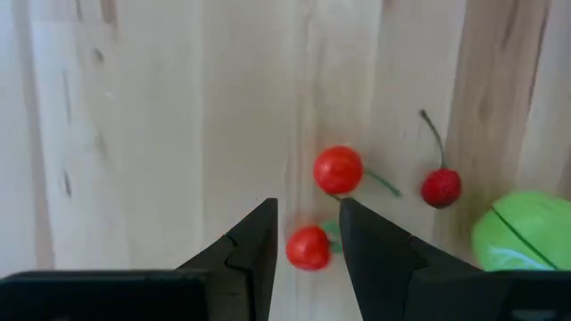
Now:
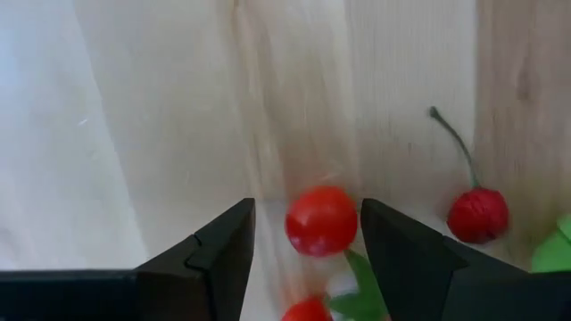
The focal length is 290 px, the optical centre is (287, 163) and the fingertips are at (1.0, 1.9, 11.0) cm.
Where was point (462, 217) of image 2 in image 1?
[431, 185]
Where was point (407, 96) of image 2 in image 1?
[407, 100]
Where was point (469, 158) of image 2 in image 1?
[442, 148]
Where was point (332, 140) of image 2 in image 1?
[353, 120]
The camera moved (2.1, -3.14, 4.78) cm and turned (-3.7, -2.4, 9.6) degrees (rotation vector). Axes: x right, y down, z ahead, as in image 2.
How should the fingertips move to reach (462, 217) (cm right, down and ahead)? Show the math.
Match in image 1: (431, 185)
Lens distortion: small
With the camera's turn undone = (431, 185) rotated by (3.7, 2.4, -9.6) degrees = (447, 141)
Parallax in y = 141 - 217 = -76 px
Pixels from centre = 141 - 163 = -22 px
Depth = (focal length × move down - pixels from centre × move ahead) / parallax = (290 × (-3.14) - (-22) × 4.78) / (-76) = (-910.6 - (-105.16)) / (-76) = -805.44 / (-76) = 10.6 cm
Right of the camera = (x - centre x) × depth / focal length = (462 - 287) × 10.6 / 290 = 6.4 cm
Down from the camera = (y - centre y) × depth / focal length = (217 - 163) × 10.6 / 290 = 2.0 cm
From the fingertips = (right, down, depth) - fingertips = (6.4, 2.0, 10.6) - (1.0, 1.9, 11.0) = (5.4, 0.1, -0.4) cm
Between the fingers? no
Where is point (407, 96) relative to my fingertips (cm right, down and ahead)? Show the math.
Match in image 1: (407, 100)
Lens distortion: small
With the camera's turn undone = (407, 100) rotated by (3.7, 2.4, -9.6) degrees = (410, 58)
Parallax in y = 58 - 96 = -38 px
Pixels from centre = 58 - 163 = -105 px
Depth = (focal length × move down - pixels from centre × move ahead) / parallax = (290 × (-3.14) - (-105) × 4.78) / (-38) = (-910.6 - (-501.9)) / (-38) = -408.7 / (-38) = 10.8 cm
Right of the camera = (x - centre x) × depth / focal length = (407 - 287) × 10.8 / 290 = 4.5 cm
Down from the camera = (y - centre y) × depth / focal length = (96 - 163) × 10.8 / 290 = -2.5 cm
From the fingertips = (right, down, depth) - fingertips = (4.5, -2.5, 10.8) - (1.0, 1.9, 11.0) = (3.5, -4.4, -0.2) cm
Between the fingers? no
